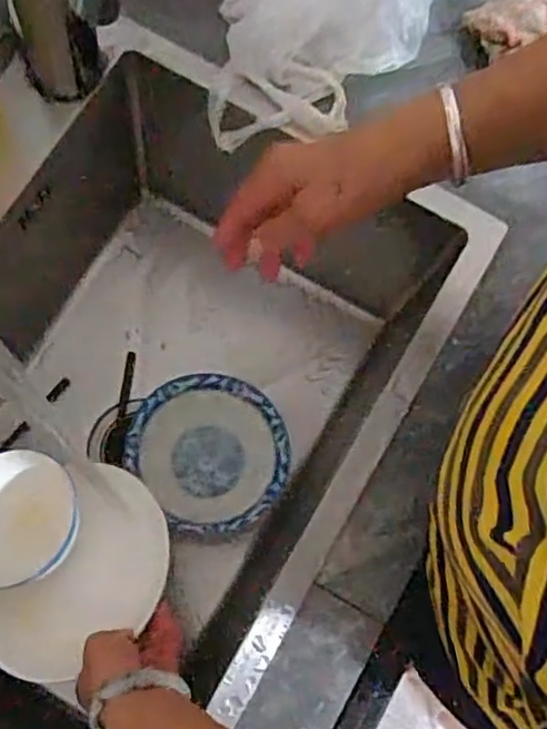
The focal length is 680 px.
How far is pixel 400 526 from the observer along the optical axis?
1.676ft

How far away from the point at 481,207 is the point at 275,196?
223mm

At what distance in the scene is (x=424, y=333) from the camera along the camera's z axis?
56.8cm

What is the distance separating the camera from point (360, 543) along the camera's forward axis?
0.505 meters

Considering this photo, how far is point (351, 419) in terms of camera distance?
725 mm

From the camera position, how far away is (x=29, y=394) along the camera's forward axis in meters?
0.696

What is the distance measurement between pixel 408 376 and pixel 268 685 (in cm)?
25.7

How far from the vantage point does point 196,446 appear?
27.24 inches

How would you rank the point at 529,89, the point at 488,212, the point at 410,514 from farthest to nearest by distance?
the point at 488,212
the point at 410,514
the point at 529,89

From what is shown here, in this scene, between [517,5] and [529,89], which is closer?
[529,89]

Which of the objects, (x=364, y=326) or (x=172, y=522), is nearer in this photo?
(x=172, y=522)

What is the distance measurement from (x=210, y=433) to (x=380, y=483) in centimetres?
23.1

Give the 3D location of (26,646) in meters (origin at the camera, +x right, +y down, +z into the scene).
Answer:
(-0.215, 0.245, 0.545)

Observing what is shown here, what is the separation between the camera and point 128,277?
2.493 ft

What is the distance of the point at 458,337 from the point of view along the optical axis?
1.854ft

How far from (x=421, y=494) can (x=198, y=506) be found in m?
0.252

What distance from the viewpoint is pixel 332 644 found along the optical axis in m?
0.479

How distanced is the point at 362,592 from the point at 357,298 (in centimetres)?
35.3

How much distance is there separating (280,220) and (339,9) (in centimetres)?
23.8

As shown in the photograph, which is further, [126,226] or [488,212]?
[126,226]

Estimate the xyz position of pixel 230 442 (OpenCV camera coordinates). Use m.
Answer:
(-0.046, 0.085, 0.702)

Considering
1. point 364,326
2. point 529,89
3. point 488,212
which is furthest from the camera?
point 364,326

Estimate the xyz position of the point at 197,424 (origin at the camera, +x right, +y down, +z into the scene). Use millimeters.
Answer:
(-80, 66, 694)
